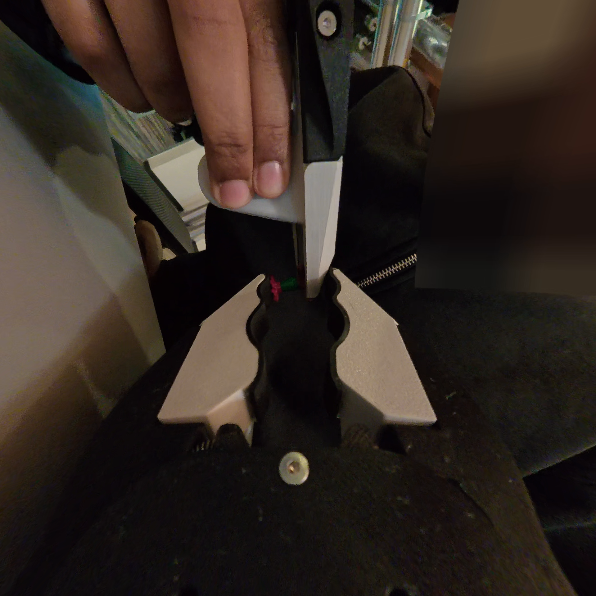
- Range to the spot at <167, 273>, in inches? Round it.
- 11 inches.
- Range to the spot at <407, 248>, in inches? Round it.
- 8 inches.
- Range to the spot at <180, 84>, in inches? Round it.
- 4 inches.
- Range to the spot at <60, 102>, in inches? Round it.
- 7 inches.
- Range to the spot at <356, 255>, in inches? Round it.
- 8 inches.
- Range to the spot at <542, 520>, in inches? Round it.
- 6 inches.
